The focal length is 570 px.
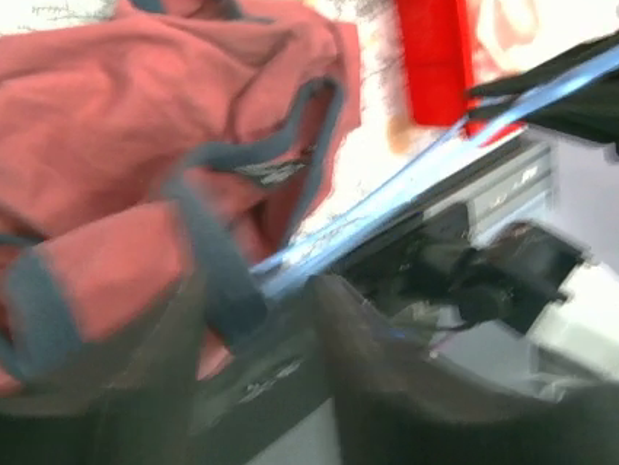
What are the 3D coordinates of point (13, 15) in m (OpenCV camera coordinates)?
(-0.161, -0.118, 0.295)

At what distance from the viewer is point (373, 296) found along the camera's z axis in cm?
54.1

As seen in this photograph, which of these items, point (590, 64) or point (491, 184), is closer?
point (590, 64)

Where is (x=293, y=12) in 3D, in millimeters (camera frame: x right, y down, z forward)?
(-11, -141, 363)

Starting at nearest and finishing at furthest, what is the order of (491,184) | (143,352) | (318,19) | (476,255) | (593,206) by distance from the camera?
(143,352), (318,19), (476,255), (491,184), (593,206)

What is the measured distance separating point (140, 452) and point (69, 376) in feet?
0.050

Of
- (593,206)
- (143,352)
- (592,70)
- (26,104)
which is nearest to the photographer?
(143,352)

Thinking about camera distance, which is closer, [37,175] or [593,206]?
[37,175]

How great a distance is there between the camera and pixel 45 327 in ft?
0.513

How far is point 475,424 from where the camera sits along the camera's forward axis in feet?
0.142

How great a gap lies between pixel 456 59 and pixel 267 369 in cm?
29.4

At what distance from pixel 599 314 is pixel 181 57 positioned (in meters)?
0.354

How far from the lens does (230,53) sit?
0.314 metres

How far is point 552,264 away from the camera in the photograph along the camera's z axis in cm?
46.7

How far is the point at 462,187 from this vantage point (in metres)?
0.620

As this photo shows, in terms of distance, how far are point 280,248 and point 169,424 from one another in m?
0.263

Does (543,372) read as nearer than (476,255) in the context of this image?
No

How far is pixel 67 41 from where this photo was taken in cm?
26.4

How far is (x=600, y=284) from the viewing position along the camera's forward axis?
460 millimetres

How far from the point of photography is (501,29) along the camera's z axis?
49.1 cm

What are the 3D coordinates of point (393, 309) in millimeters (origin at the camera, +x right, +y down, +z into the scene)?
(81, 75, 566)

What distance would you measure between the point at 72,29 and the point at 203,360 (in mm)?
199

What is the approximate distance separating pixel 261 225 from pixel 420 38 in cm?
24.2
